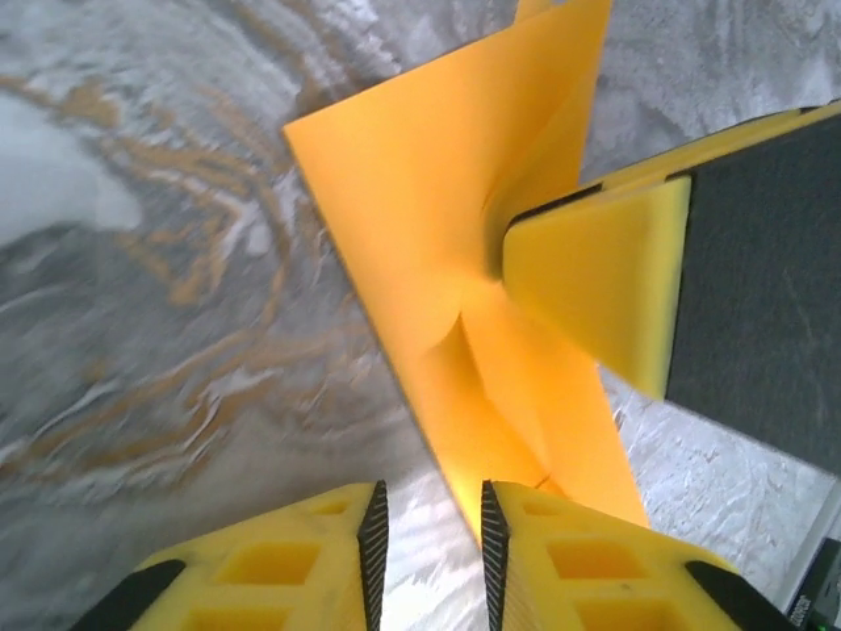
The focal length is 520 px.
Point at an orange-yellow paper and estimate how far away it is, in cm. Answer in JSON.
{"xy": [422, 164], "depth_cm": 9.6}
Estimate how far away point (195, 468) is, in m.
0.08
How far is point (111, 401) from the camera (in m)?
0.07
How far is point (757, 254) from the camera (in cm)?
7.1
